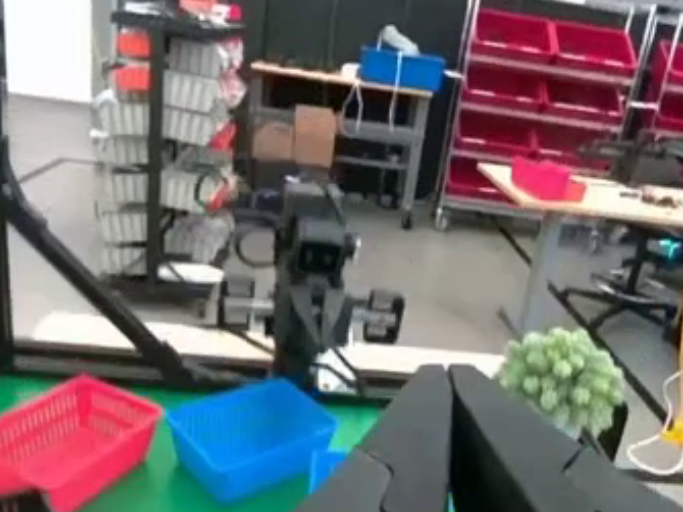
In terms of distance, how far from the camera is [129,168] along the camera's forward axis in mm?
2772

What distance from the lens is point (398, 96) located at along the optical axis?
13.882 ft

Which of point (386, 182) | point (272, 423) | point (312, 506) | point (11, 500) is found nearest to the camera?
point (312, 506)

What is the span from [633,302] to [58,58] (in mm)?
4146

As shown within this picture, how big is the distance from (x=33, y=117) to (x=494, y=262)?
143.85 inches

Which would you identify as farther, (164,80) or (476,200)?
(476,200)

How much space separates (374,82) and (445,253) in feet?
3.773

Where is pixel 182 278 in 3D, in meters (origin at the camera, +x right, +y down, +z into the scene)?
(-0.699, 0.101, 2.976)

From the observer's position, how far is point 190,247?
3.085 m

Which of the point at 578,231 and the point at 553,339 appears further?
the point at 578,231

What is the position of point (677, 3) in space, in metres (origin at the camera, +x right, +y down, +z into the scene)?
(2.525, -1.896, 4.857)

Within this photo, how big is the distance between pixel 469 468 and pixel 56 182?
4507mm

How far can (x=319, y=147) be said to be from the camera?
405.5 cm

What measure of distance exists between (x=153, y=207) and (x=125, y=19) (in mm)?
751

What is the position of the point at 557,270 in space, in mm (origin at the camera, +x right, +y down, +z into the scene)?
(1280, 85, 3846)

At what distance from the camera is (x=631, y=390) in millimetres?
2698

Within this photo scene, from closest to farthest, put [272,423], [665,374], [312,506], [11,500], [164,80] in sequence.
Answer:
[312,506]
[11,500]
[272,423]
[164,80]
[665,374]

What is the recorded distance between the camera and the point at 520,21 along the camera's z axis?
426.1 cm

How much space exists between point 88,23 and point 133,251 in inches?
101.43

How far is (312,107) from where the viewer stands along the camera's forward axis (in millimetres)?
4002

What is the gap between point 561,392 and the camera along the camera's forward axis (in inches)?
28.52

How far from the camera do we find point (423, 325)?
3.058 meters

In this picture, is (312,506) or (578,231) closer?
(312,506)
